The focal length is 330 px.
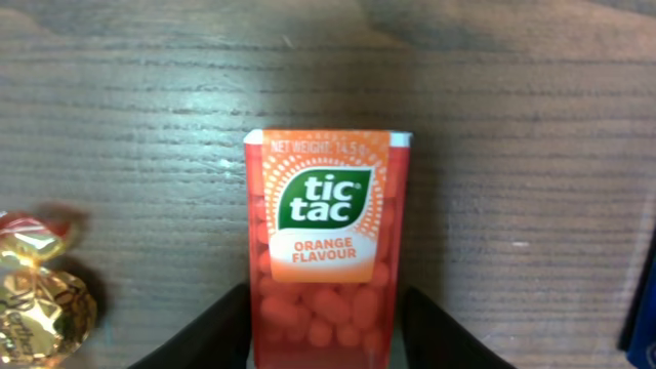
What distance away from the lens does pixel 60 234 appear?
0.282 ft

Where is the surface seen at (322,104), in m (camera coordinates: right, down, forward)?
(0.000, -0.021, 0.088)

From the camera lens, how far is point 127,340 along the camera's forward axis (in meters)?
0.097

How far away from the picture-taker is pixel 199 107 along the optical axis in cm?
8.6

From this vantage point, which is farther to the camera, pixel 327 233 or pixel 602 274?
pixel 602 274

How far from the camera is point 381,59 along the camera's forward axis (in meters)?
0.086

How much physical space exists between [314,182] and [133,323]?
70 millimetres

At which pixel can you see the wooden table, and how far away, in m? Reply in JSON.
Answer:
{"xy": [533, 154], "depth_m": 0.092}

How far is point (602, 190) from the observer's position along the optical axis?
3.74 inches

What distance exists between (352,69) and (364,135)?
2.2cm

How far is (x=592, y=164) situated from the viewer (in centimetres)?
9.3

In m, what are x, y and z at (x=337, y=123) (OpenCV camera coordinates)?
(0.005, -0.017, 0.089)

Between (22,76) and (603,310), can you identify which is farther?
(603,310)

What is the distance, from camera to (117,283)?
3.70 inches

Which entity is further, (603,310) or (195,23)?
(603,310)

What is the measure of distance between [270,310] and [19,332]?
6.2 centimetres

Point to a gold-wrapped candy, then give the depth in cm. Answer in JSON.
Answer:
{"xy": [41, 297], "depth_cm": 8.2}

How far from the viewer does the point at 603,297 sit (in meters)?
0.102
